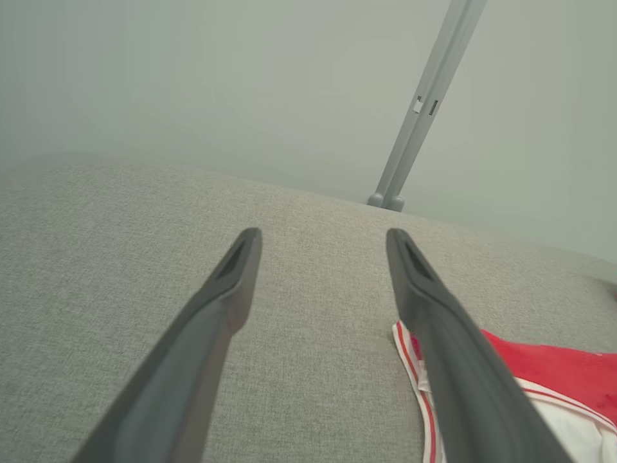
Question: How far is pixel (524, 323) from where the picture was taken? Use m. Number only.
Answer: 0.335

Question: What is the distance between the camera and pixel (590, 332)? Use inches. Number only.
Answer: 13.8

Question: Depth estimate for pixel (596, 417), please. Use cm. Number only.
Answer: 22.8

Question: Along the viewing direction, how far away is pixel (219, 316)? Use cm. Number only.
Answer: 7.9

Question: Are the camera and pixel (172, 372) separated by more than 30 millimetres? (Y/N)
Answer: Y.

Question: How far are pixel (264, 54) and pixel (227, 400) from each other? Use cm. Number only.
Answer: 61.1

